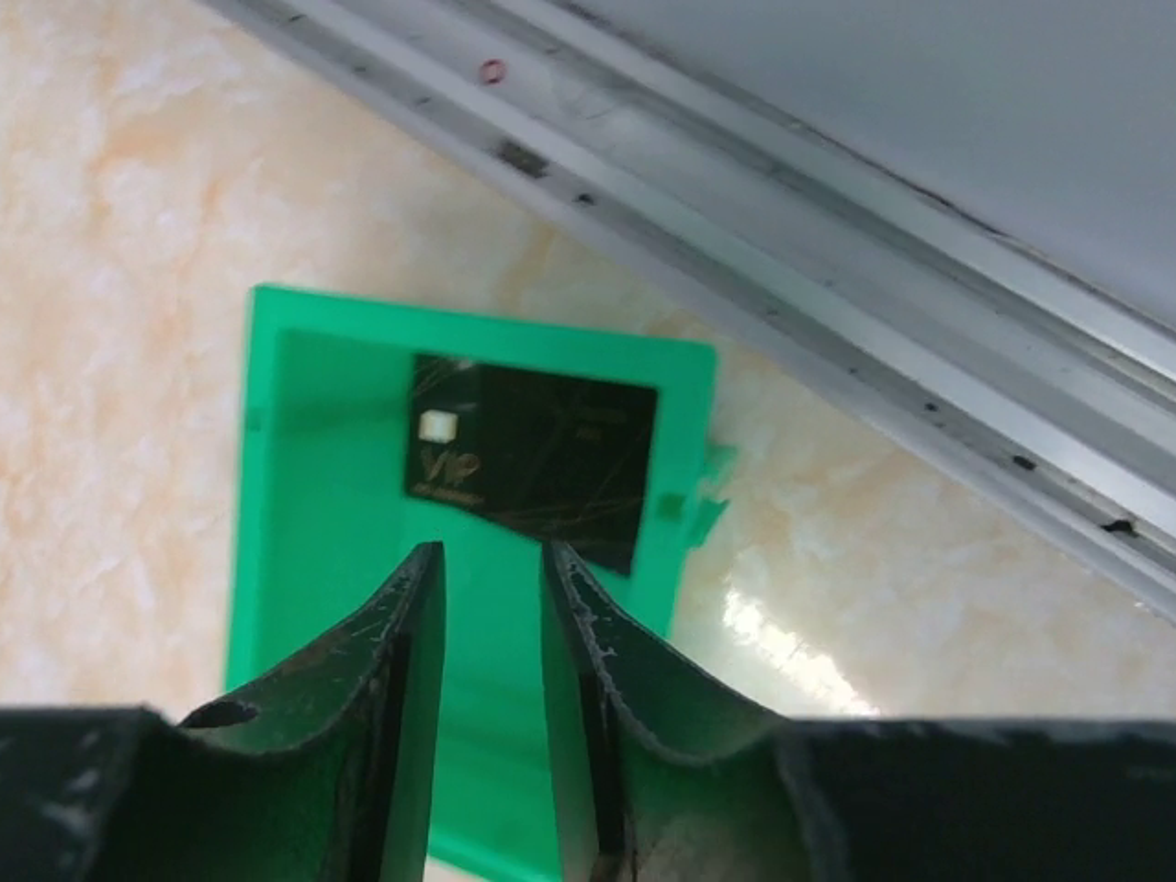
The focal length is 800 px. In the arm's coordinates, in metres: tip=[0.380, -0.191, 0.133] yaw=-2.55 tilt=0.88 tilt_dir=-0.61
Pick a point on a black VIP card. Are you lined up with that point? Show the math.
Black VIP card: pixel (531, 441)
Where the gripper would land, going straight down: (628, 494)
Gap right in the image ≈ -0.031 m
Gap up in the image ≈ 0.015 m
Image right, in the arm's axes = (cos(yaw), sin(yaw)) = (cos(-2.55), sin(-2.55)) = (-0.830, -0.558)
Image up, in the arm's axes = (-sin(yaw), cos(yaw)) = (0.558, -0.830)
Move = gap right * image right + gap up * image up = -0.031 * (-0.830, -0.558) + 0.015 * (0.558, -0.830) = (0.034, 0.005) m
Goal = tip + move = (0.380, -0.191) + (0.034, 0.005) = (0.414, -0.186) m
Length of the move = sqrt(0.034^2 + 0.005^2) = 0.034 m
Lined up (within 0.02 m)? 0.034 >= 0.02, so no
